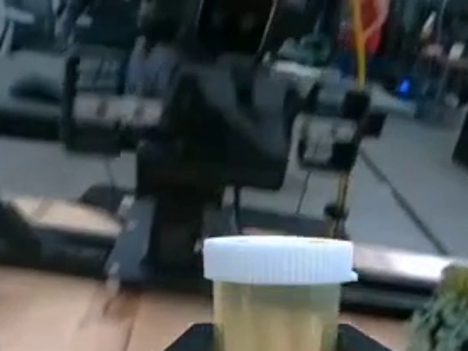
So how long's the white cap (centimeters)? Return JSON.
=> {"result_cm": 2.5}
